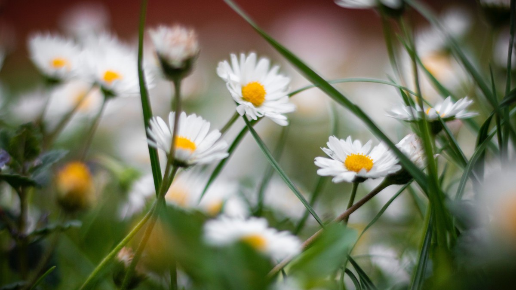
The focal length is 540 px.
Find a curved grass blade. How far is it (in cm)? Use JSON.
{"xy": [281, 171], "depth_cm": 15.9}
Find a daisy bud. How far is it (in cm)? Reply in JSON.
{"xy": [175, 49], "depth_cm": 13.8}
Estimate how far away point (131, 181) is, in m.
0.234
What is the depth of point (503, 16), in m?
0.237
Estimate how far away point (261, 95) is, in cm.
17.1
